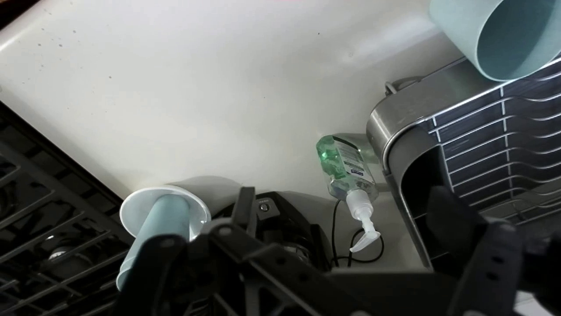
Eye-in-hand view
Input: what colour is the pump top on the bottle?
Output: White
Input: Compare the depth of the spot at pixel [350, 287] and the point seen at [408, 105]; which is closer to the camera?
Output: spot at pixel [350, 287]
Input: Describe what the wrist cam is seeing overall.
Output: A pale, glossy surface with a pump bottle lying on it, next to a metal wire rack with a light blue-green cup at the top right. Another blue-green cup sits in or against a white round container at the lower left, by a dark grid. Black gripper parts fill the bottom edge.
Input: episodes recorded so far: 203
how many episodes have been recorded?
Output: 203 episodes
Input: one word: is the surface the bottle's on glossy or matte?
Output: Glossy
